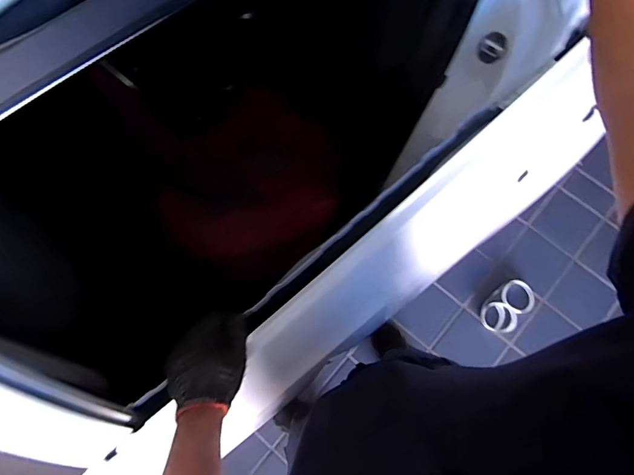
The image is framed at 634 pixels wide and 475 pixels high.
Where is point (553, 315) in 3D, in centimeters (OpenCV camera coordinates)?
(86.7, 28.5, 155.1)

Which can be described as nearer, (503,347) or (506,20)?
(506,20)

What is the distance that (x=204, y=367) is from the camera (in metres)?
0.516

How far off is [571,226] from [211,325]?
4.801ft

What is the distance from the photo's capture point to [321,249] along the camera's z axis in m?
0.628

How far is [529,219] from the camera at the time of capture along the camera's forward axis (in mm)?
1656

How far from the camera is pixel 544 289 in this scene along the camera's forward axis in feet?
5.150

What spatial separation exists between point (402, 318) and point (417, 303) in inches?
3.17

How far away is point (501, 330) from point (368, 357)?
0.500m

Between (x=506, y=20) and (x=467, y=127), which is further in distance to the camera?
(x=506, y=20)

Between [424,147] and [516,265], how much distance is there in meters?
0.835

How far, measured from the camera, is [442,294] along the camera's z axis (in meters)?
1.586

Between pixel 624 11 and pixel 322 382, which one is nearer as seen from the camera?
pixel 624 11

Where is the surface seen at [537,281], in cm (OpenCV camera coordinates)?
(82.2, 16.3, 157.9)

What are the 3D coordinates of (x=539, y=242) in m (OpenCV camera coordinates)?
(0.856, 0.017, 1.628)

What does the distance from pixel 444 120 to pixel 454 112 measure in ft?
0.088

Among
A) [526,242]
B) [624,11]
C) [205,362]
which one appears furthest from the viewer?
[526,242]

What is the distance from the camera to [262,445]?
58.12 inches

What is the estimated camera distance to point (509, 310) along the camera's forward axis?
61.01 inches

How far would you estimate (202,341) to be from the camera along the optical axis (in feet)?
1.743

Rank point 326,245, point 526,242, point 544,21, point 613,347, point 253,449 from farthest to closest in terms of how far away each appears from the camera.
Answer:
point 526,242, point 253,449, point 544,21, point 326,245, point 613,347

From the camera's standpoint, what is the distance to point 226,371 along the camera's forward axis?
20.59 inches

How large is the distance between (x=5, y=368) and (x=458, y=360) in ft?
4.716
